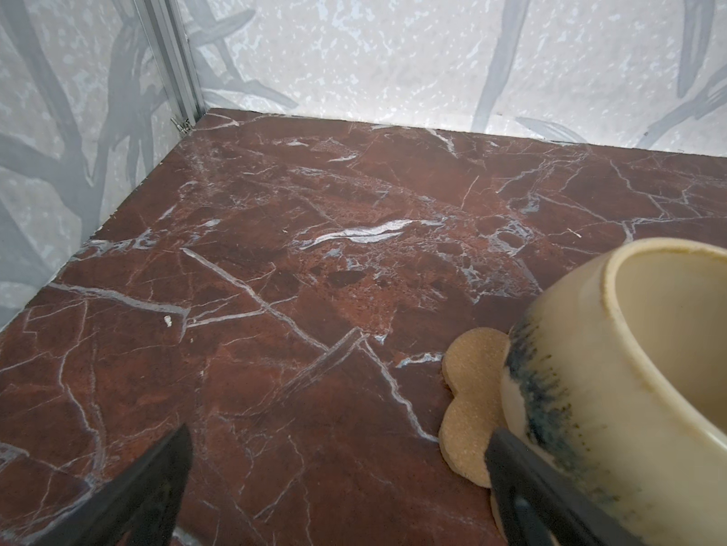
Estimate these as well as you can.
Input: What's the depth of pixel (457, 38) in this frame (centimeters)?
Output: 35.4 centimeters.
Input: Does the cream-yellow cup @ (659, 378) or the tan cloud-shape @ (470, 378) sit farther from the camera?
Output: The tan cloud-shape.
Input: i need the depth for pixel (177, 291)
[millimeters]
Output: 205 millimeters.
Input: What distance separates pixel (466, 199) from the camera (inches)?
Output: 11.7 inches.
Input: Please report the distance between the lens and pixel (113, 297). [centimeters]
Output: 19.7 centimeters.
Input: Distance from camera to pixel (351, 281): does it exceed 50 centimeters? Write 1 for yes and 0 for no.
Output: 0
